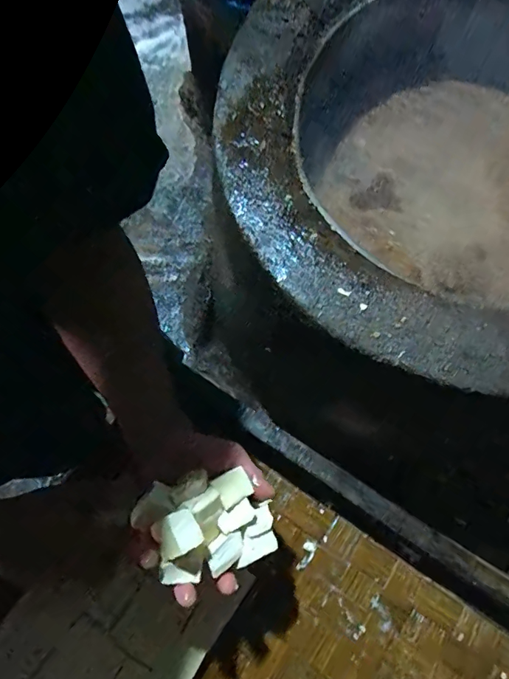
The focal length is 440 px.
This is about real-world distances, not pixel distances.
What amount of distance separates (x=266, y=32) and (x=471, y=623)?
0.97 metres

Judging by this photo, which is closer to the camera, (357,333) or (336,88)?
(357,333)

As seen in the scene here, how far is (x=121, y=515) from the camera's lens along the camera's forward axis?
1.537 feet

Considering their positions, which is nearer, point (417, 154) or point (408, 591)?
point (408, 591)

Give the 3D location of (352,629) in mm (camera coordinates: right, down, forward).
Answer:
(111, 326, 469)

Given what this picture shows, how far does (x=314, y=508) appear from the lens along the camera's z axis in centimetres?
52.3

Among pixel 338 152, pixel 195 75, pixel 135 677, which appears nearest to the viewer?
pixel 135 677

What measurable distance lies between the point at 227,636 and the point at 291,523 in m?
0.14

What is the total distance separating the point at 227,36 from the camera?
1.01 m

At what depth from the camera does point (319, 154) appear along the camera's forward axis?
3.444 ft

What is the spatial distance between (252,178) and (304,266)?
0.18m

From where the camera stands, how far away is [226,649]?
0.48 meters

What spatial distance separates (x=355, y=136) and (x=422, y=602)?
0.98 metres

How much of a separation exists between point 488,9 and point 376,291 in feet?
2.88

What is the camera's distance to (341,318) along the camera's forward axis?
64.3cm

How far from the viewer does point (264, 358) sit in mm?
1286

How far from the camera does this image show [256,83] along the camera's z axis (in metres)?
0.78

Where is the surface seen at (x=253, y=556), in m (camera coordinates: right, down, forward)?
(0.000, 0.198, 0.392)

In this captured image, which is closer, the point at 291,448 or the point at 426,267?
the point at 291,448

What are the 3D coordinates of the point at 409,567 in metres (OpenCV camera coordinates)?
(0.182, 0.267, 0.487)

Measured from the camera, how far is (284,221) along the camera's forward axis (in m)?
0.70

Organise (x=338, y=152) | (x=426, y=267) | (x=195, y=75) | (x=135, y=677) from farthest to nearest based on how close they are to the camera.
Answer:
(x=195, y=75) → (x=338, y=152) → (x=426, y=267) → (x=135, y=677)

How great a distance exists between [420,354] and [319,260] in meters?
0.21
